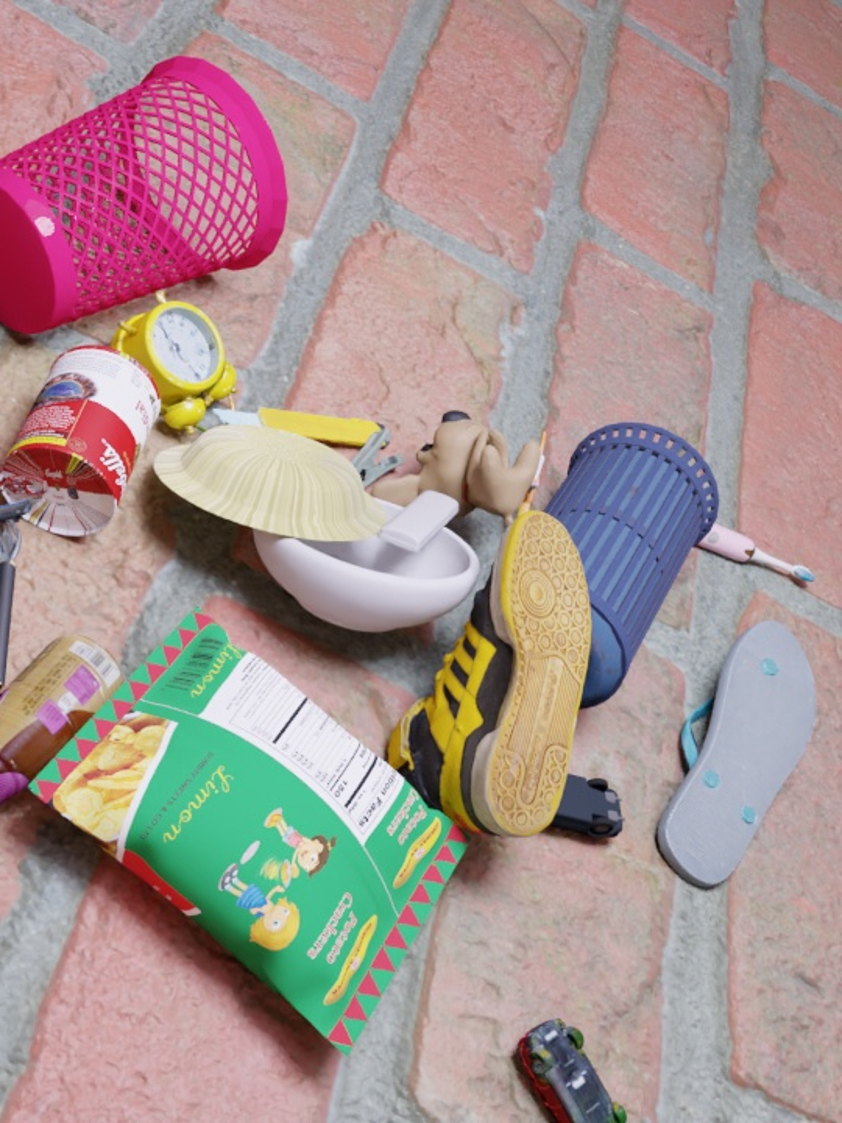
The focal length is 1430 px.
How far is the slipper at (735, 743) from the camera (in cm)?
121.6
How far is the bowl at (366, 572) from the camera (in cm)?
109.3
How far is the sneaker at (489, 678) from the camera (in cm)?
105.3
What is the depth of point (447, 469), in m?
1.15
